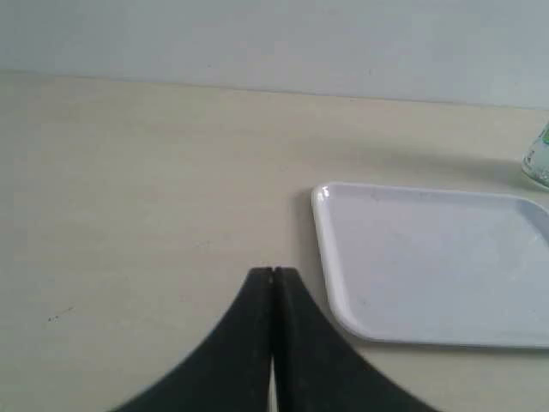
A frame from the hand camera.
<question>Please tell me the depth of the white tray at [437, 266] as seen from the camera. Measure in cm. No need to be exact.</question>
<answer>40 centimetres</answer>
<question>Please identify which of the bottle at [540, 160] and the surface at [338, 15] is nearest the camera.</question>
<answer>The bottle at [540, 160]</answer>
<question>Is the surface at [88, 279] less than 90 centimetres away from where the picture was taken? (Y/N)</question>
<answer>Y</answer>
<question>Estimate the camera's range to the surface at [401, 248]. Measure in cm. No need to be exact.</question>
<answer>41 centimetres</answer>
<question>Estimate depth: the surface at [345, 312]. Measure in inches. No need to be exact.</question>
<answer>13 inches</answer>
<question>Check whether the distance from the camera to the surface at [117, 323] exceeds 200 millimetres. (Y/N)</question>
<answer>Y</answer>
